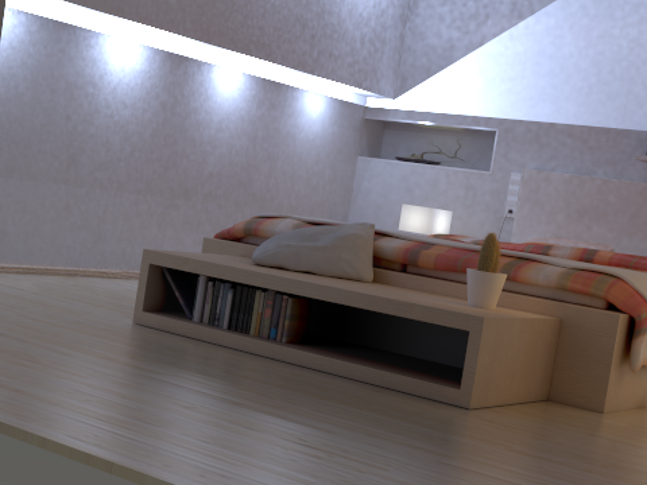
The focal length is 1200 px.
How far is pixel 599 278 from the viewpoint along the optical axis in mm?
4567

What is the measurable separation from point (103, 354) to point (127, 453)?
1316 millimetres

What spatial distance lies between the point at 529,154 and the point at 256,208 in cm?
179

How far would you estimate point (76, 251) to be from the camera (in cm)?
632

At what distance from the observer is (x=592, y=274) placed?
4.61m

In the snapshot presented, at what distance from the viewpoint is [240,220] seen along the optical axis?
24.6 ft

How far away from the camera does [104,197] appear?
254 inches

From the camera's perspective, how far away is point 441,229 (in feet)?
25.3

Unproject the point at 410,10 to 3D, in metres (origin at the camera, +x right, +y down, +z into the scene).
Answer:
(0.60, -1.61, 8.39)

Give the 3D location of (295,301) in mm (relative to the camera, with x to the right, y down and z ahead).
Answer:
(-104, 219, 4473)

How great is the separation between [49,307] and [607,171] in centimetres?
403

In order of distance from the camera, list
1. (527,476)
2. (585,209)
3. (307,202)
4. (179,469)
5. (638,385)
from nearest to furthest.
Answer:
(179,469) → (527,476) → (638,385) → (585,209) → (307,202)

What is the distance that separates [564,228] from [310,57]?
1894 millimetres

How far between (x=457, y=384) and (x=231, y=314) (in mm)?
964

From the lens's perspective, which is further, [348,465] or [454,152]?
[454,152]

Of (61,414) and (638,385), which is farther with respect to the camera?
(638,385)

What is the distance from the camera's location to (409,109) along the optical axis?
8.34 m

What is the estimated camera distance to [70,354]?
3.73 m

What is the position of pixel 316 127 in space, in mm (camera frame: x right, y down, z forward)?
(-52, -772, 8049)

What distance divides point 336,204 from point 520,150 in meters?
1.33

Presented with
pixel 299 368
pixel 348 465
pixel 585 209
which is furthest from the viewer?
pixel 585 209

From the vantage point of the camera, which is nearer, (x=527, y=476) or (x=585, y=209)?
(x=527, y=476)

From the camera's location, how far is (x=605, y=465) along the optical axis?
11.1ft
